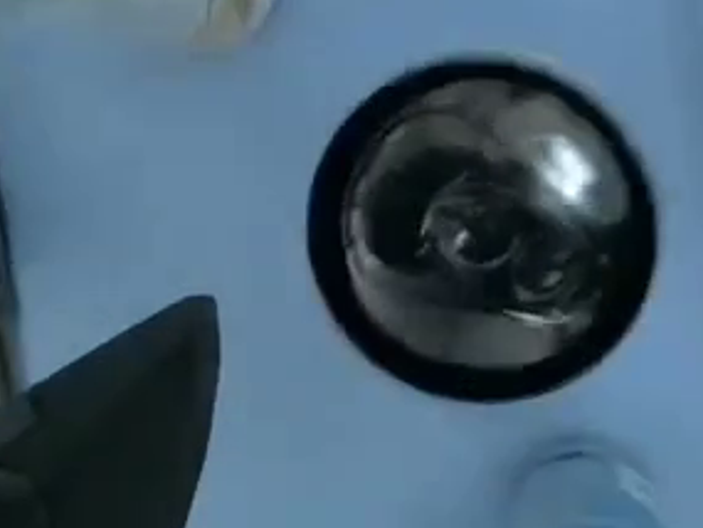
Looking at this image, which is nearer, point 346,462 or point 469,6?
point 469,6

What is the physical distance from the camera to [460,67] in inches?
10.27

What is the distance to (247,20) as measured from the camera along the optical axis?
0.255 metres

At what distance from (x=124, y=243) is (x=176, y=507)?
0.701 feet

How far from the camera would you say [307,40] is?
26.9 cm

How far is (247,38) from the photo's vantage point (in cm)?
26.9

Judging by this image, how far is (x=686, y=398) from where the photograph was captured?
26.0cm

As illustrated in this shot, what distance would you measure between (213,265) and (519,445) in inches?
4.85

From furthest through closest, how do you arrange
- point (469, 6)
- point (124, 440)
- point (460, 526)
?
point (460, 526) > point (469, 6) > point (124, 440)

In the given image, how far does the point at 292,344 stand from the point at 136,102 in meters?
0.102

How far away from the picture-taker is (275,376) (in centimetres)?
29.0

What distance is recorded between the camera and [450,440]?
277 mm

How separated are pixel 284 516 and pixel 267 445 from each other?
27mm

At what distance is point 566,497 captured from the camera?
9.79 inches

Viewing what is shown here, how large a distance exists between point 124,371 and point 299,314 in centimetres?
20.4

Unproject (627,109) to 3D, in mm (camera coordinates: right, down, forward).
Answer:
(91, -50, 252)

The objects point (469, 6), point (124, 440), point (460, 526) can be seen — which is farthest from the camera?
point (460, 526)

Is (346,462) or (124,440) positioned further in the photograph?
(346,462)

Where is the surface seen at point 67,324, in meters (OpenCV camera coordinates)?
(-0.103, 0.021, 0.304)

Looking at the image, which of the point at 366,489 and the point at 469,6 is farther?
the point at 366,489

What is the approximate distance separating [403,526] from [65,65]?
203 millimetres

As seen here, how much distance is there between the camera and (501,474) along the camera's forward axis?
0.276 m

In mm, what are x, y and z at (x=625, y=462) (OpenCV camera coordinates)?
(92, 66, 267)
